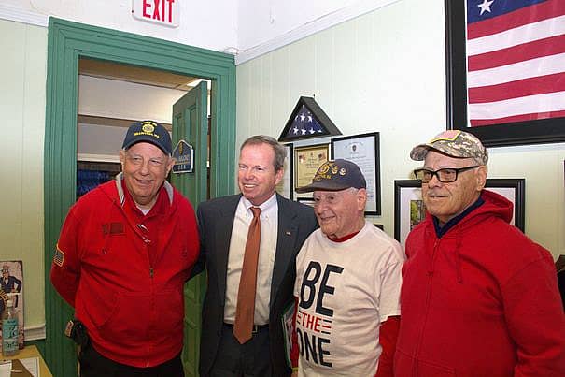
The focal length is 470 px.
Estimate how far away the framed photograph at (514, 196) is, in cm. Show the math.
Edges: (523, 178), (523, 232)
Physical span ≈ 18.0 cm
Span in pixels = 232 - 178 = 54 px
Distance = focal length · physical span / span in pixels = 470 · 18.0 / 54 = 156.7 cm
